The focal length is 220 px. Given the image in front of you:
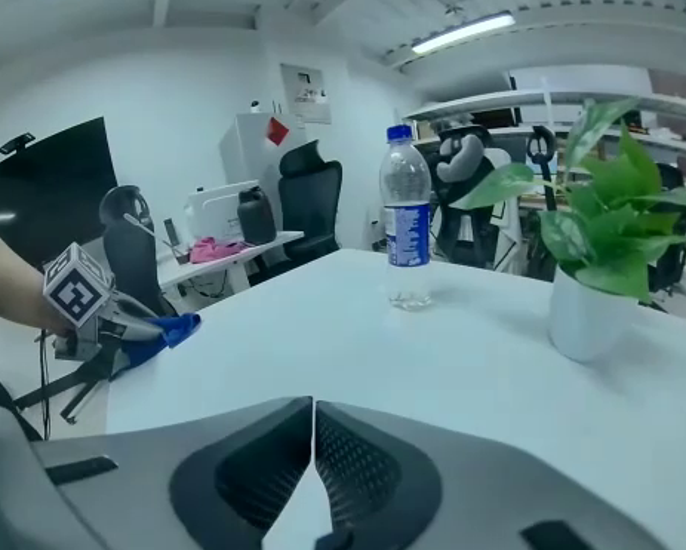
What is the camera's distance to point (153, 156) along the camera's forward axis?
1.172 metres

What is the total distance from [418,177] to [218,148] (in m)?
1.864

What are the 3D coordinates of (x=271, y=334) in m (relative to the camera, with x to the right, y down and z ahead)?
(-0.099, 0.084, 0.297)

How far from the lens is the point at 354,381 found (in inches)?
8.11

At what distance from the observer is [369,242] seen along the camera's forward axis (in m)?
2.867

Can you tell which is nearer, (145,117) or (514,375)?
(514,375)

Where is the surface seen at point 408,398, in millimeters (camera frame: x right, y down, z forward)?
(60, 108, 180)

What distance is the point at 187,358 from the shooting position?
0.846 ft

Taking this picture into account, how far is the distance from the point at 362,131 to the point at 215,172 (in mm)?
1735

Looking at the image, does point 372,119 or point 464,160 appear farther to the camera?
point 372,119

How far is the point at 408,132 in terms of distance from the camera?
242 millimetres

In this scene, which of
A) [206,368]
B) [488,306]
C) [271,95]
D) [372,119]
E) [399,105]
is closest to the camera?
[206,368]

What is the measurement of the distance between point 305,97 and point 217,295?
6.315 ft

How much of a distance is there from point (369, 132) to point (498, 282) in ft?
9.056

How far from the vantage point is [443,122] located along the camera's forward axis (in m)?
3.020

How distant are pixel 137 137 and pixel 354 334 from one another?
76.99 inches

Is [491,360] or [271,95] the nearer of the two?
[491,360]

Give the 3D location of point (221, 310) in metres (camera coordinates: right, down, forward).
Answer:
(-0.230, 0.067, 0.383)

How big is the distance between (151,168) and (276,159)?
3.036 feet

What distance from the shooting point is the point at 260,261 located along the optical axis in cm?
139.1

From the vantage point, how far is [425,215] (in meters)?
0.263

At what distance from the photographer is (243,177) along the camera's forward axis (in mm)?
1319

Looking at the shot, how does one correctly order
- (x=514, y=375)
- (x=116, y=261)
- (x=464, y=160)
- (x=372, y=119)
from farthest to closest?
1. (x=372, y=119)
2. (x=464, y=160)
3. (x=116, y=261)
4. (x=514, y=375)
